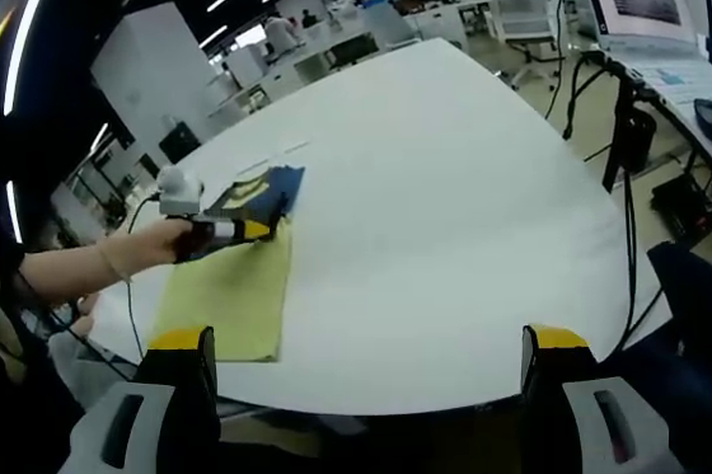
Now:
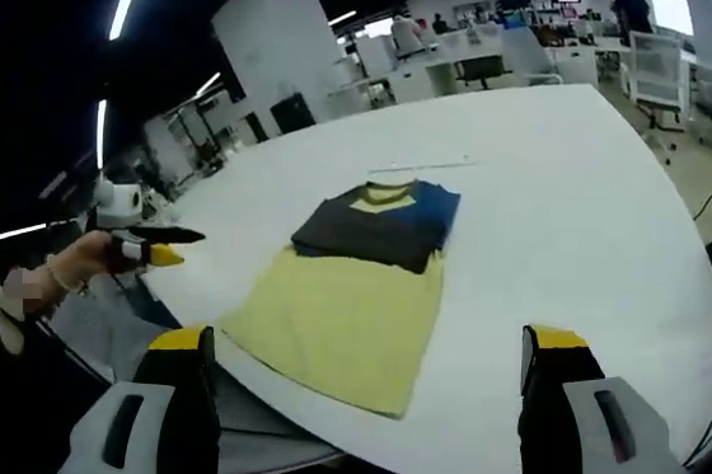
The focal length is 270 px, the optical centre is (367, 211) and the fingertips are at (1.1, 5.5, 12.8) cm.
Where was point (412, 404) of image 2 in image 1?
[283, 347]
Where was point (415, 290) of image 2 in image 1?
[270, 256]
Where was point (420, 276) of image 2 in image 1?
[272, 243]
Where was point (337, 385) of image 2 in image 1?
[227, 350]
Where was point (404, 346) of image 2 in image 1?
[267, 303]
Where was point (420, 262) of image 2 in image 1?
[271, 232]
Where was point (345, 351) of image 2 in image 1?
[228, 321]
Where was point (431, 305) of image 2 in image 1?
[284, 265]
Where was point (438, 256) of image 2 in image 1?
[284, 222]
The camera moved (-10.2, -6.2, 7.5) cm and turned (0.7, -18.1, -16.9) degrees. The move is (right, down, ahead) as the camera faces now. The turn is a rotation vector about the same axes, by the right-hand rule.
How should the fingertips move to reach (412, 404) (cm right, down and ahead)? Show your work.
In image 1: (283, 347)
Lens distortion: too large to triangulate
Depth by eye ≈ 23.2 cm
Right of the camera ≈ 4.8 cm
Down from the camera ≈ 20.6 cm
From the fingertips = (right, down, depth) - fingertips = (4.8, 20.6, 23.2) - (1.1, 5.5, 12.8) = (3.7, 15.1, 10.4) cm
Would closing now pinch that exact spot? no
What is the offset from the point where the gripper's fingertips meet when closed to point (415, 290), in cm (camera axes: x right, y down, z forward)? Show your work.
In image 1: (270, 256)
Lens distortion: too large to triangulate
Depth by eye ≈ 35.8 cm
Right of the camera ≈ 6.6 cm
Down from the camera ≈ 10.9 cm
From the fingertips = (right, down, depth) - fingertips = (6.6, 10.9, 35.8) - (1.1, 5.5, 12.8) = (5.5, 5.4, 23.0) cm
Would closing now pinch that exact spot? no
